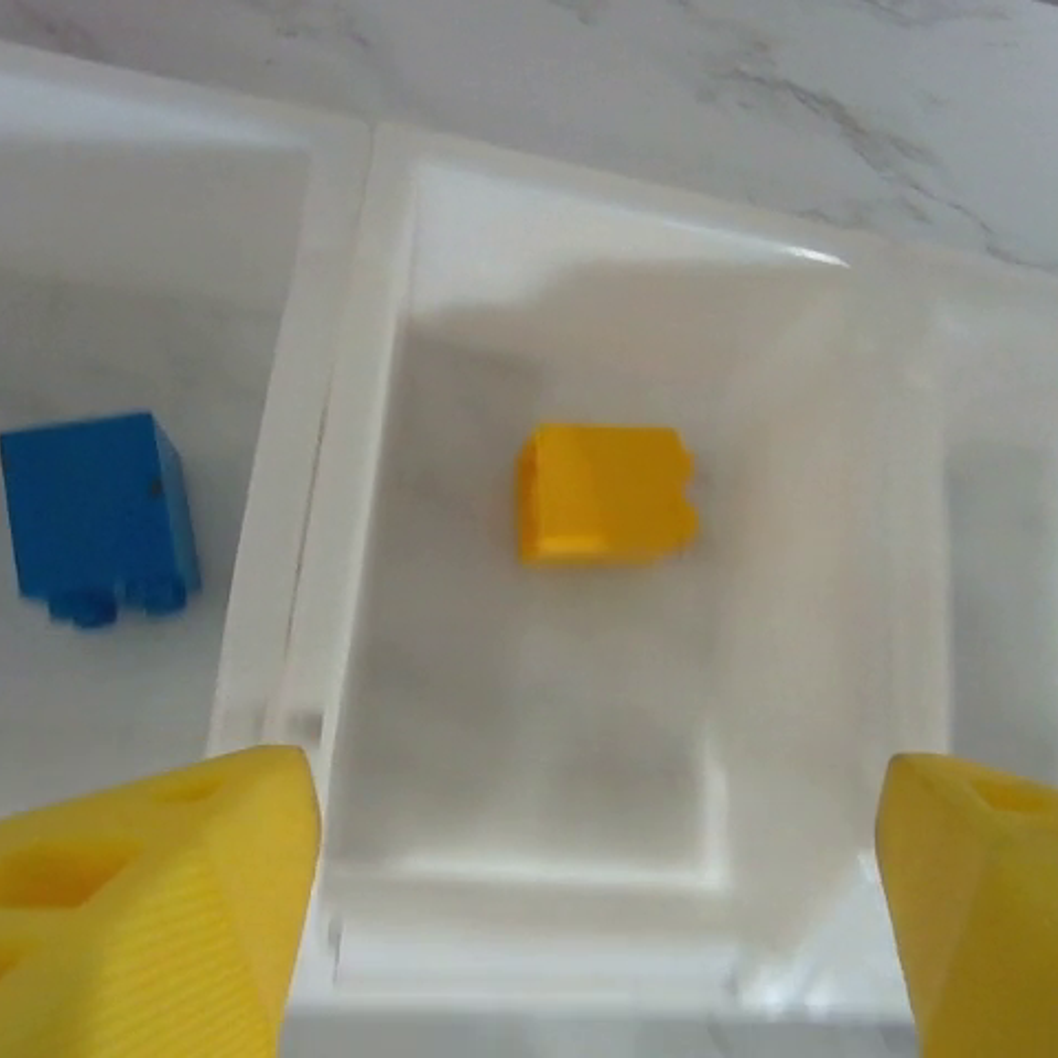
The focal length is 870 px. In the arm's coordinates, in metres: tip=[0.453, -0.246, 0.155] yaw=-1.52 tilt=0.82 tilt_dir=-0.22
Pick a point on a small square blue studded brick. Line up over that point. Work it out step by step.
Small square blue studded brick: at (95, 490)
Going straight down, the gripper lands at: (452, 773)
Error right in the picture ≈ -0.086 m
Error up in the picture ≈ 0.059 m
Picture right, in the arm's axes = (cos(yaw), sin(yaw)) = (cos(-1.52), sin(-1.52)) = (0.051, -0.999)
Picture up, in the arm's axes = (-sin(yaw), cos(yaw)) = (0.999, 0.051)
Move = error right × picture right + error up × picture up = -0.086 × (0.051, -0.999) + 0.059 × (0.999, 0.051) = (0.055, 0.089) m
New position = tip + move = (0.453, -0.246) + (0.055, 0.089) = (0.508, -0.157) m
Length of the move = √(0.055² + 0.089²) = 0.105 m
Lined up before the move (within 0.02 m)? 0.105 ≥ 0.02, so no
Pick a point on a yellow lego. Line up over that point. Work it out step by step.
Yellow lego: at (600, 490)
Going straight down, the gripper lands at: (452, 773)
Error right in the picture ≈ 0.030 m
Error up in the picture ≈ 0.069 m
Picture right, in the arm's axes = (cos(yaw), sin(yaw)) = (cos(-1.52), sin(-1.52)) = (0.051, -0.999)
Picture up, in the arm's axes = (-sin(yaw), cos(yaw)) = (0.999, 0.051)
Move = error right × picture right + error up × picture up = 0.030 × (0.051, -0.999) + 0.069 × (0.999, 0.051) = (0.070, -0.026) m
New position = tip + move = (0.453, -0.246) + (0.070, -0.026) = (0.523, -0.272) m
Length of the move = √(0.070² + (-0.026)²) = 0.075 m
Lined up before the move (within 0.02 m)? 0.075 ≥ 0.02, so no
